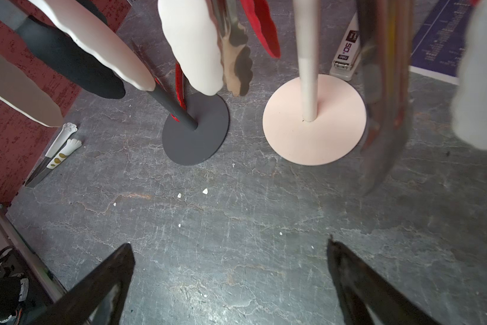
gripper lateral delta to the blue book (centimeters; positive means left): -27.3
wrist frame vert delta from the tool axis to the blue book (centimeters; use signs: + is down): -8.0
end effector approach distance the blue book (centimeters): 22.8
